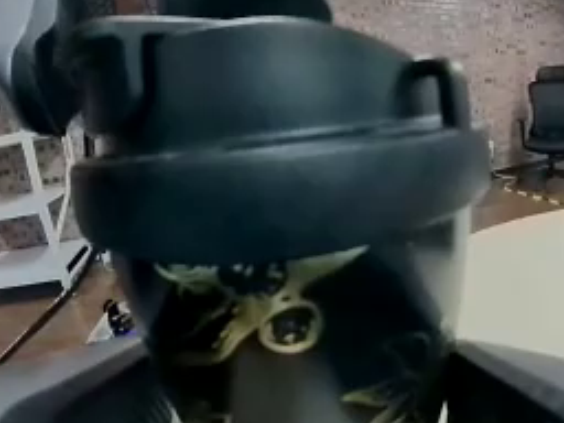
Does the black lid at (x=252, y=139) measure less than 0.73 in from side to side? no
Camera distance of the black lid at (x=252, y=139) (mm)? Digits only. 47
